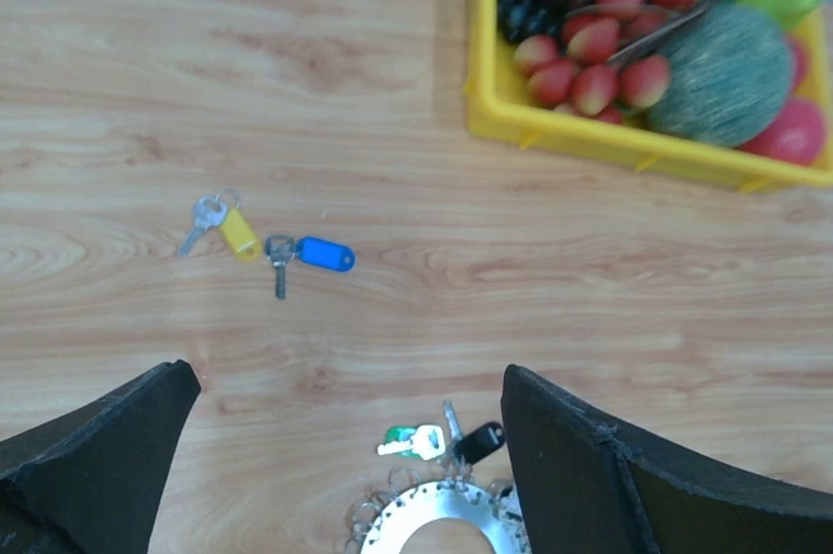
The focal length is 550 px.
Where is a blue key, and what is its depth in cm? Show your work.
Pixel: (319, 253)
Edge pixels: (296, 246), (354, 261)
Apparent size = √((354 - 296)² + (261 - 246)²) = 60 px
Real size ≈ 4.8 cm
Distance = focal length · real size / apparent size = 550 · 4.8 / 60 = 44.0 cm
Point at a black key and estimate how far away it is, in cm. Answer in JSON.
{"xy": [485, 441], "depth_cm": 44.0}
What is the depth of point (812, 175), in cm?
50.4
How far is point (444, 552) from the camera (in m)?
0.418
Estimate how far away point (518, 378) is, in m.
0.138
